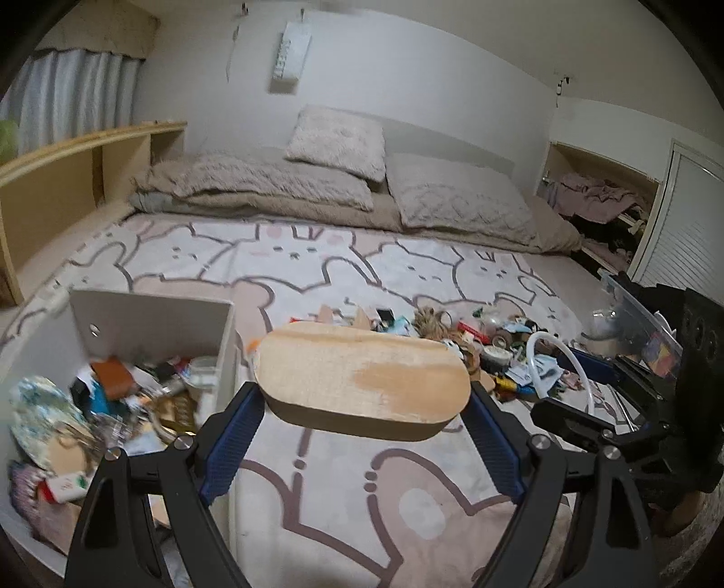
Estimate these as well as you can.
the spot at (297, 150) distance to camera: 85.4 cm
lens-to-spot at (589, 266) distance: 104.9 cm
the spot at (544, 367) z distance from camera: 39.5 cm
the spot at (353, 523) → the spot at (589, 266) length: 151.7 cm
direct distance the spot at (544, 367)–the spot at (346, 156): 91.1 cm
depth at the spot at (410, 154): 107.6 cm
